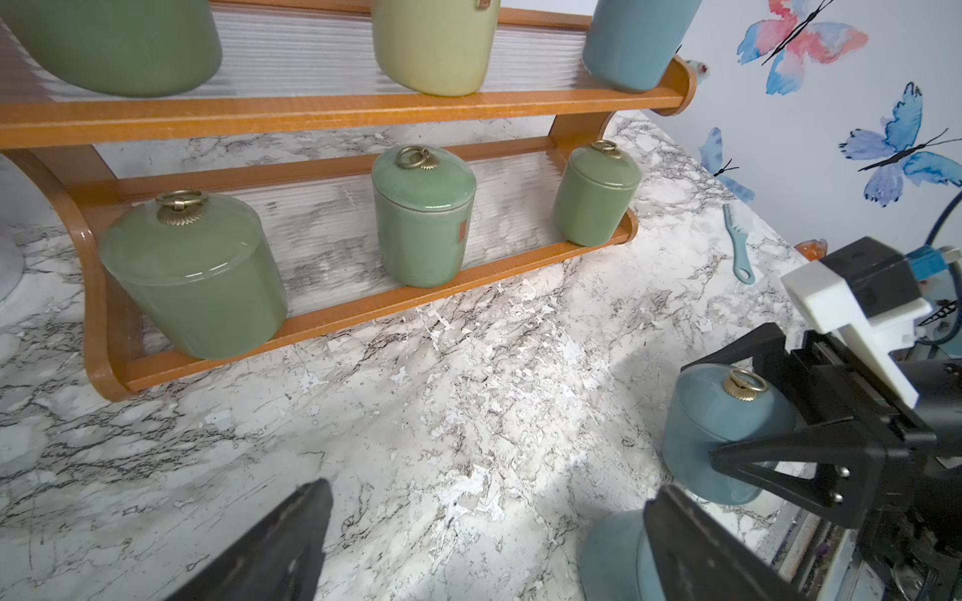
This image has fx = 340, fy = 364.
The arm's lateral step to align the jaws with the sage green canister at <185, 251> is 16 cm to the left.
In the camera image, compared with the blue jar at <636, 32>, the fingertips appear lower.
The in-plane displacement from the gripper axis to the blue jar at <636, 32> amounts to 11 cm to the right and 15 cm up.
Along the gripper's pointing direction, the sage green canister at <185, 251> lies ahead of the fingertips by 11 cm.
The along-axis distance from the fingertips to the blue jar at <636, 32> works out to 25 cm.
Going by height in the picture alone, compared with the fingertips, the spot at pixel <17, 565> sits lower.
